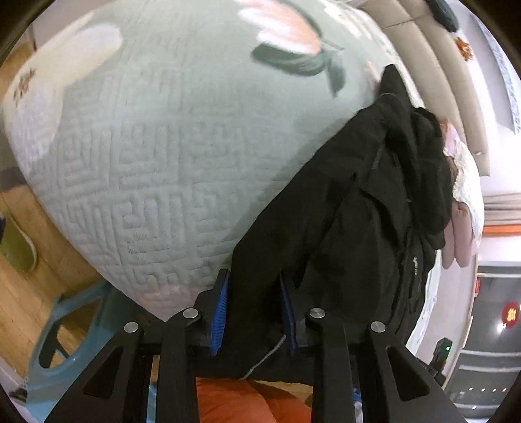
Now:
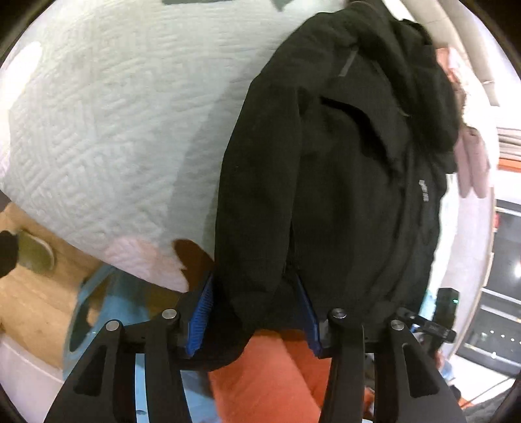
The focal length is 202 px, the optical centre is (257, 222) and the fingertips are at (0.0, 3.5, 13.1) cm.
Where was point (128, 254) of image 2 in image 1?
[172, 302]
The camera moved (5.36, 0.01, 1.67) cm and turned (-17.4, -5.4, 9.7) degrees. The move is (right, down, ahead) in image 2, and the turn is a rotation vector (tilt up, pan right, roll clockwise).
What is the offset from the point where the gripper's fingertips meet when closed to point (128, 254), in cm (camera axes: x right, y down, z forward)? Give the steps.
In image 1: (172, 302)
Lens distortion: too large to triangulate
Estimated depth: about 11.4 cm
Right of the camera: about -8.6 cm
Down from the camera: about 2.2 cm
Offset = (right, down, depth) - fingertips = (-8.6, 2.2, 11.4) - (0.0, 3.5, 13.1) = (-8.6, -1.3, -1.7) cm
If I closed now, would that point be between the fingertips? no
